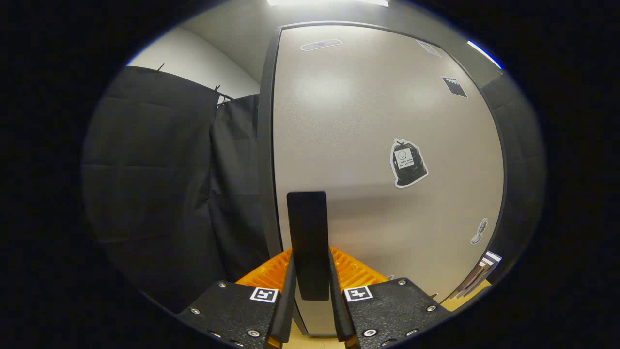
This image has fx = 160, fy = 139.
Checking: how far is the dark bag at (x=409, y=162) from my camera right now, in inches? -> Somewhere near 5.4 inches.
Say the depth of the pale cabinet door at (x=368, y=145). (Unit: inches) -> 5.5 inches, roughly.
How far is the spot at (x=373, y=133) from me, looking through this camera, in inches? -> Estimated at 5.4 inches.
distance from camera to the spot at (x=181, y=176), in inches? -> It's roughly 25.9 inches from the lens.
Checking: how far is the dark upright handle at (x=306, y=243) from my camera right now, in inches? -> 4.7 inches from the camera.
